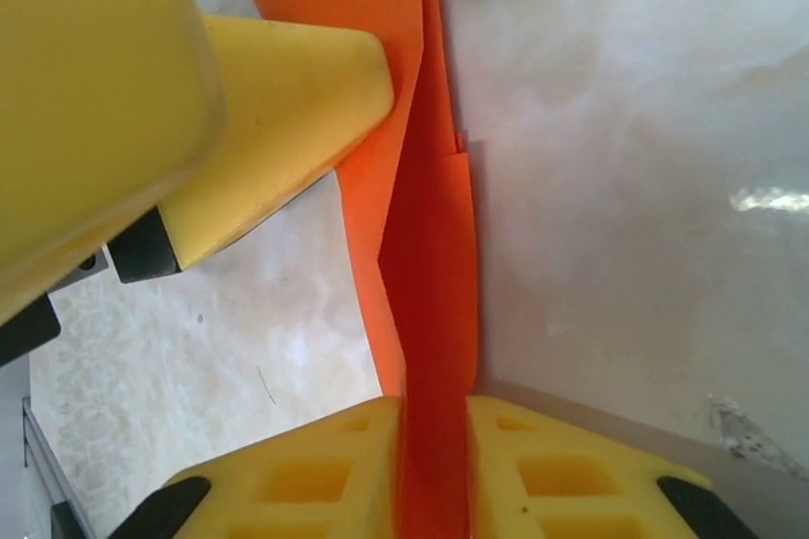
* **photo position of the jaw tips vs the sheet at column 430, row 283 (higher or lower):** lower
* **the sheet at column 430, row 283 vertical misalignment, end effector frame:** up by 0.02 m
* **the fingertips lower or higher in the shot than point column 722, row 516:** higher
